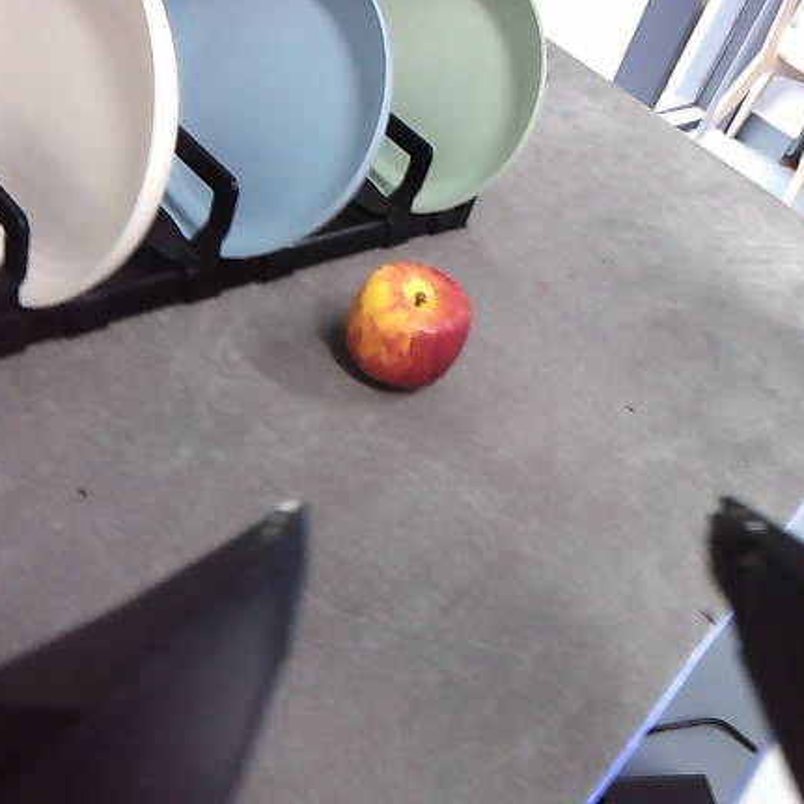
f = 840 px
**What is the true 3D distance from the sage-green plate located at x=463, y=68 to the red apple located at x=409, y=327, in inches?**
Roughly 10.1 in.

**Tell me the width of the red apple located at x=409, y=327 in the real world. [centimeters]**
About 6.9 cm across.

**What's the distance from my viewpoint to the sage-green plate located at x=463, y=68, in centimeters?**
The camera is 63.8 cm from the sage-green plate located at x=463, y=68.

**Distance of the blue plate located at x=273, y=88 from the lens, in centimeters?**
The blue plate located at x=273, y=88 sits about 53.3 cm away.

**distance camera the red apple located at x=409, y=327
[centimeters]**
It's roughly 47.9 cm from the lens.

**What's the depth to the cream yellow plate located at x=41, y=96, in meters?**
The camera is 0.459 m from the cream yellow plate located at x=41, y=96.

